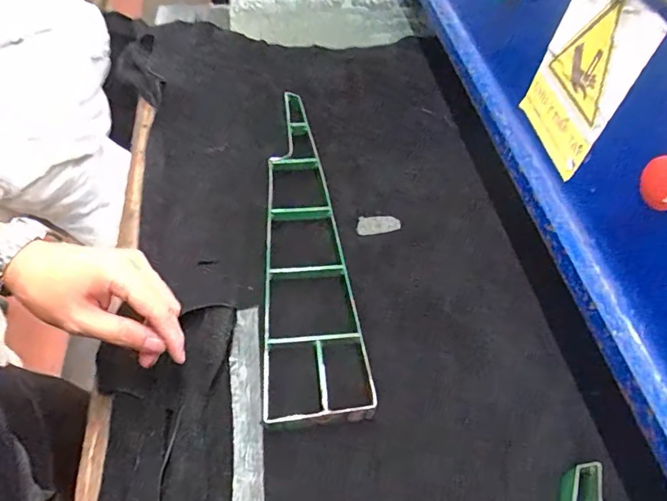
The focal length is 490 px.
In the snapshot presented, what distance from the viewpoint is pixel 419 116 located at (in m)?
0.693

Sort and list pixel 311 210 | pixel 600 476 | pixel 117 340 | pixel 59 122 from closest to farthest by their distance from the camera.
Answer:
pixel 117 340 → pixel 600 476 → pixel 311 210 → pixel 59 122

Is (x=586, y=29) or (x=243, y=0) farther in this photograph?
(x=243, y=0)

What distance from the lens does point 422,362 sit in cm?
50.6

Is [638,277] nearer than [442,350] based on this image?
Yes

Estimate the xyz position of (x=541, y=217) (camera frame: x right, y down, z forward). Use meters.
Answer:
(0.209, -0.033, 0.486)

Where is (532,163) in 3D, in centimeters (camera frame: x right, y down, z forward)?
(20.8, -9.1, 50.9)

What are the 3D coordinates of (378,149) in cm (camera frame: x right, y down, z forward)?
(6.4, -14.2, 68.4)

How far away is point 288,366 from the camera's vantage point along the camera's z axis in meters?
0.467

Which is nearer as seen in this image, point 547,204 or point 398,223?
point 547,204

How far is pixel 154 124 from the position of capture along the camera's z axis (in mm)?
728

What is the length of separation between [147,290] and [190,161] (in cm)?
36.1

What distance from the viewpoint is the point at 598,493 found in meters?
0.409

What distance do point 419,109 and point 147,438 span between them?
0.536 meters

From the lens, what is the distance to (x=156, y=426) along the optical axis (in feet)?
1.467

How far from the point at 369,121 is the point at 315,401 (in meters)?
0.431

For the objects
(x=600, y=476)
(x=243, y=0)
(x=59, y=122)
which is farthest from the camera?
(x=59, y=122)

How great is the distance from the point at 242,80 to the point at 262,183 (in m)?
0.248

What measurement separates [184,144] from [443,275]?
0.415 metres

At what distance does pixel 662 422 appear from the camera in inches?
14.54

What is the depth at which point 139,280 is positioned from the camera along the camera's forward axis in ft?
1.220

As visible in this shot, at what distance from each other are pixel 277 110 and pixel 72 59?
98.4cm

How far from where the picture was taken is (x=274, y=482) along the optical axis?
42.7cm
